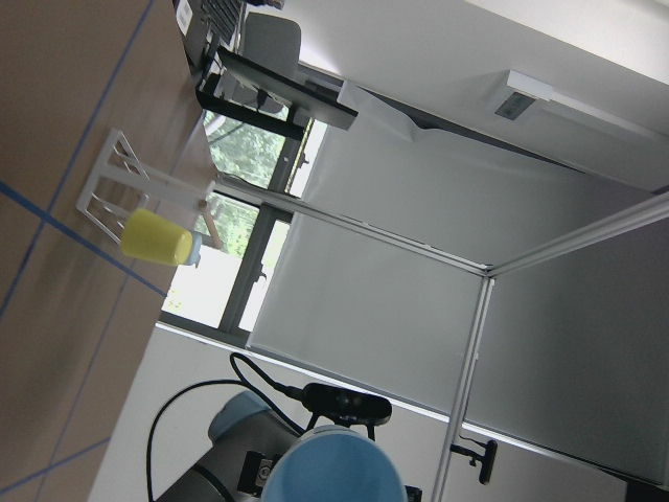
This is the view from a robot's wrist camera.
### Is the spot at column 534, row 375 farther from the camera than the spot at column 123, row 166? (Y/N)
Y

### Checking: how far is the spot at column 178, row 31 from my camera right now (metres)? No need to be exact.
I'd estimate 0.71 metres.

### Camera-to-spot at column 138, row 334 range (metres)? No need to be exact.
I'd estimate 0.89 metres.

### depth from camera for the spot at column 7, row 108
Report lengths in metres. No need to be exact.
Close to 0.43 metres.

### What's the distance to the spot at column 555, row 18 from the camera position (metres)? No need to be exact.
That's 2.18 metres.

